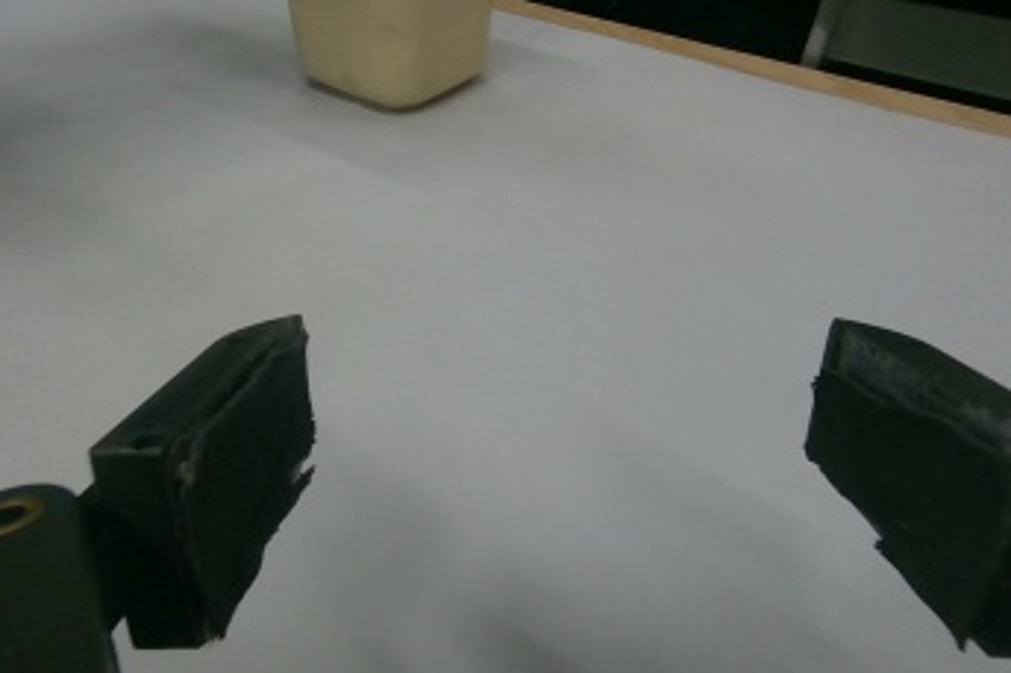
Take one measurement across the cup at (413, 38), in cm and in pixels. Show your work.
True size ≈ 9.8 cm
Opposite edges: (295, 38), (489, 38)
Apparent size = 489 - 295 = 194 px
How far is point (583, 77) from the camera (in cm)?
36.8
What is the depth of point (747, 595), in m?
0.143
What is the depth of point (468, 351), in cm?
19.8
